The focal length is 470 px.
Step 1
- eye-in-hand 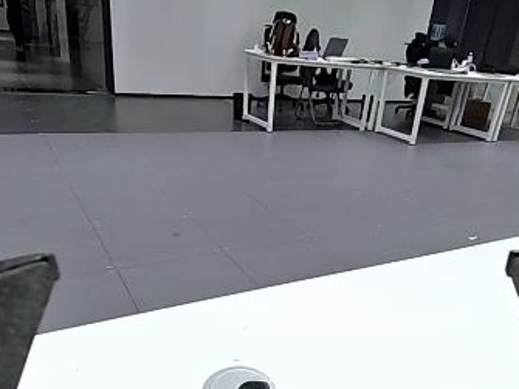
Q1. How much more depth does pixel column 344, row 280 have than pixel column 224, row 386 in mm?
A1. The distance from the camera to pixel column 344, row 280 exceeds that to pixel column 224, row 386 by 201 mm.

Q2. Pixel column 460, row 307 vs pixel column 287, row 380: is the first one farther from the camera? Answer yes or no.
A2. yes

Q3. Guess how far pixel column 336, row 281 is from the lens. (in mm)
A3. By my estimate, pixel column 336, row 281 is 569 mm from the camera.

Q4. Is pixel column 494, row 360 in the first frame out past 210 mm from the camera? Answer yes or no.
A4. yes

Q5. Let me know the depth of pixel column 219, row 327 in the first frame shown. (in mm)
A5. Measured from the camera, pixel column 219, row 327 in the first frame shown is 454 mm away.

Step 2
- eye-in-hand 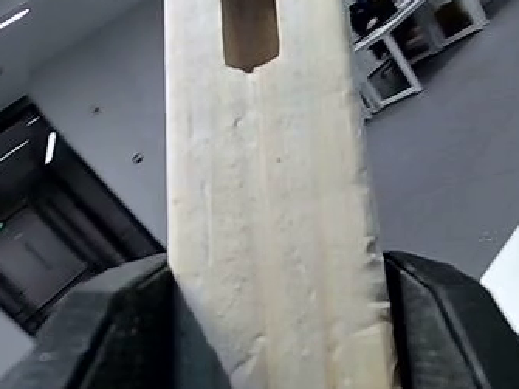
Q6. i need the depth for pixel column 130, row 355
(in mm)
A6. The camera sees pixel column 130, row 355 at a depth of 68 mm.

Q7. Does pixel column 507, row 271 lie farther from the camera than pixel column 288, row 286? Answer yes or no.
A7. yes

